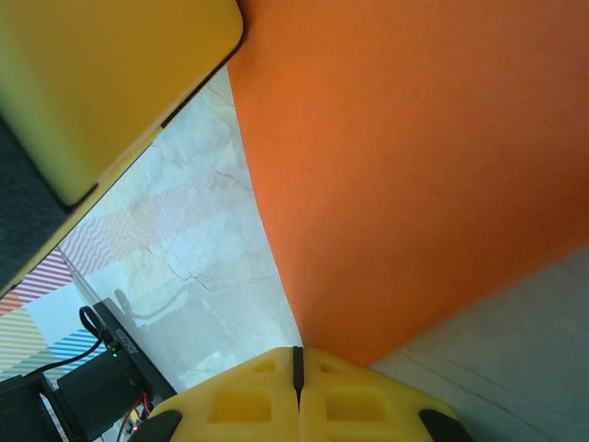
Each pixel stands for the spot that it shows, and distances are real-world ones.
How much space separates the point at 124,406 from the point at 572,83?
0.39 m

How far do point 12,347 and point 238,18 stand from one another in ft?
2.31

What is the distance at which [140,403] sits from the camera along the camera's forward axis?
0.35m

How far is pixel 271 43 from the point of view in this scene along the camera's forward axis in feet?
0.20

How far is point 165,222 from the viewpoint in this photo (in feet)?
0.45

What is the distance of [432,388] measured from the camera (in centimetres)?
6.5

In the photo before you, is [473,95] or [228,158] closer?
[473,95]

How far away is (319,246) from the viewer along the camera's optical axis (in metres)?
0.07

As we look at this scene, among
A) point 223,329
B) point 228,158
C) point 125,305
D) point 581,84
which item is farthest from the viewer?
point 125,305

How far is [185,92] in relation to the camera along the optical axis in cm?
5.2

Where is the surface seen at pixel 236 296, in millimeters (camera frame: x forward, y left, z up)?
(116, 18, -23)

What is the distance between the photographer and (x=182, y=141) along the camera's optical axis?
0.10 meters

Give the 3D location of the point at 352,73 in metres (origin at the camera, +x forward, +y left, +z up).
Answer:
(0.051, -0.008, 0.020)

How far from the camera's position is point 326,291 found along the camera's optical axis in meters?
0.08

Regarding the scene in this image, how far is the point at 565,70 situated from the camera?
0.03 meters

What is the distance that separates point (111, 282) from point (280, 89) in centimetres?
28.5

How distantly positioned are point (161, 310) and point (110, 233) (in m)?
0.06

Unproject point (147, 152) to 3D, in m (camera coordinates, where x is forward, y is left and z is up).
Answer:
(0.121, 0.047, 0.022)

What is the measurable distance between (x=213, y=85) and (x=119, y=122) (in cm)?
3.7

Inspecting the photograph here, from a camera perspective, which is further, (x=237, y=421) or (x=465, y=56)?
(x=237, y=421)

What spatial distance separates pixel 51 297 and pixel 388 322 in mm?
672

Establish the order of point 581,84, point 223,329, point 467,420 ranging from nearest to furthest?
point 581,84 < point 467,420 < point 223,329

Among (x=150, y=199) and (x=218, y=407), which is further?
(x=150, y=199)
